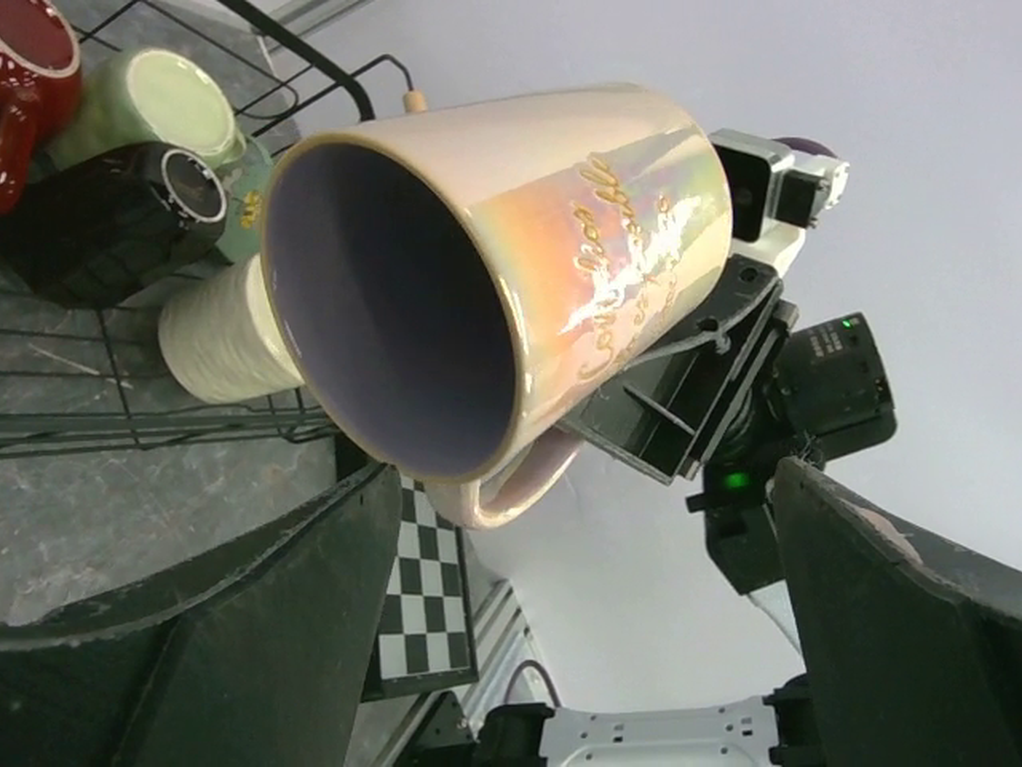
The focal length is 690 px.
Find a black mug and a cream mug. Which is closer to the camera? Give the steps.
Black mug: at (117, 222), depth ≈ 39.8 cm
Cream mug: at (499, 232), depth ≈ 13.4 cm
Depths: 13.4 < 39.8
Answer: cream mug
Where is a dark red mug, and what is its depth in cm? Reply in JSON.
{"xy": [15, 104], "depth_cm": 37.3}
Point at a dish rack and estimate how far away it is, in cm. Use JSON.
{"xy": [37, 379], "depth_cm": 42.7}
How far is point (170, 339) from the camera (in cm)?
47.9
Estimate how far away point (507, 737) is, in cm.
58.3
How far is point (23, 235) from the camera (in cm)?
41.2
